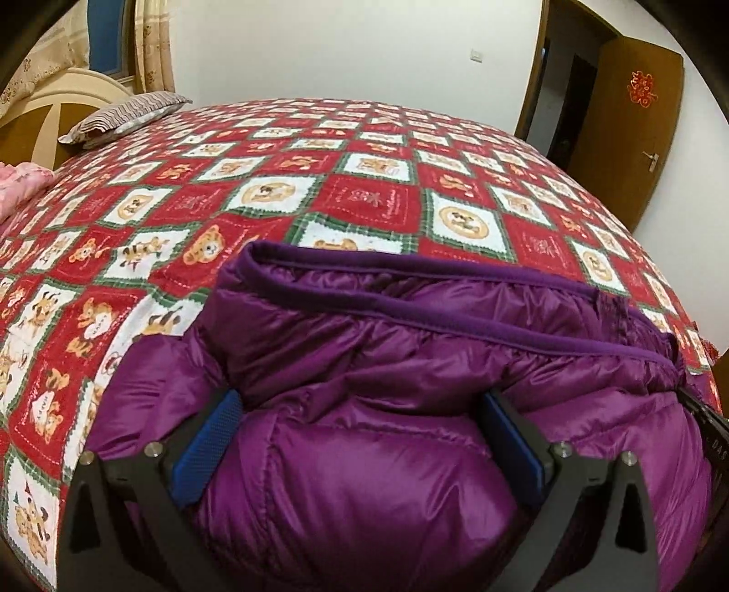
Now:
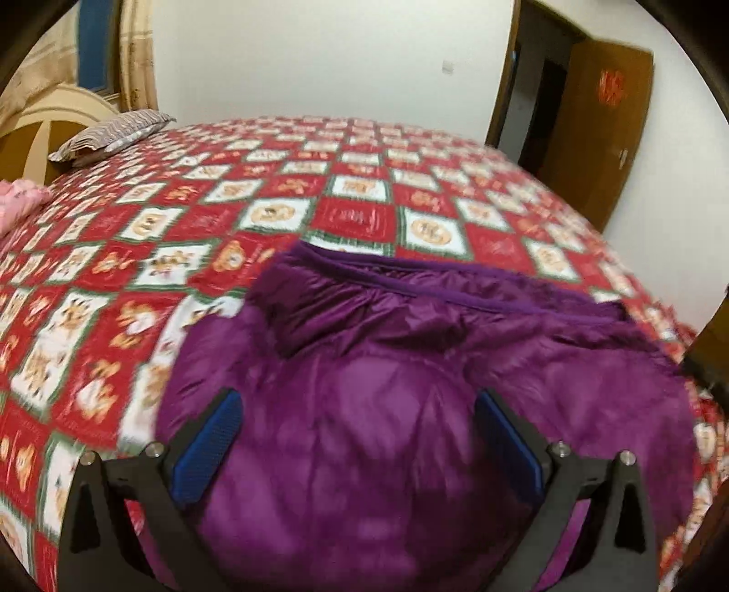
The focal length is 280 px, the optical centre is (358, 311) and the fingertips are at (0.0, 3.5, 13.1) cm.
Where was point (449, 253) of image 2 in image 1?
[487, 250]
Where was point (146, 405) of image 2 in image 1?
[86, 434]
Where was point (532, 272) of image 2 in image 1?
[581, 280]
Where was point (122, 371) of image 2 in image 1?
[71, 385]
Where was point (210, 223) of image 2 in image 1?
[196, 204]
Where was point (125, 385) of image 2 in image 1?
[72, 404]
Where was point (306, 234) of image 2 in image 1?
[303, 217]
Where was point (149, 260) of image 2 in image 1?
[123, 248]
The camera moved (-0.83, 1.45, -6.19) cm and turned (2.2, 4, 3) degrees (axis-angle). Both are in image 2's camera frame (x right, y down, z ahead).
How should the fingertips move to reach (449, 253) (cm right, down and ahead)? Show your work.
Match in image 1: (487, 250)
Lens distortion: too large to triangulate
Estimated depth ≈ 27.9 cm
Right of the camera ≈ 9.6 cm
Down from the camera ≈ -6.2 cm
Offset = (right, down, depth) − fingertips = (9.6, -6.2, 27.9) − (0.0, 3.5, 13.1) = (9.6, -9.7, 14.8) cm
Would closing now pinch that exact spot? no
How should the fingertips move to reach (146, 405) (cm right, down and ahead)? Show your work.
Match in image 1: (86, 434)
Lens distortion: too large to triangulate
Estimated depth ≈ 13.0 cm
Right of the camera ≈ -13.3 cm
Down from the camera ≈ 5.8 cm
Offset = (right, down, depth) − fingertips = (-13.3, 5.8, 13.0) − (0.0, 3.5, 13.1) = (-13.3, 2.3, -0.1) cm
Would closing now pinch that exact spot? no
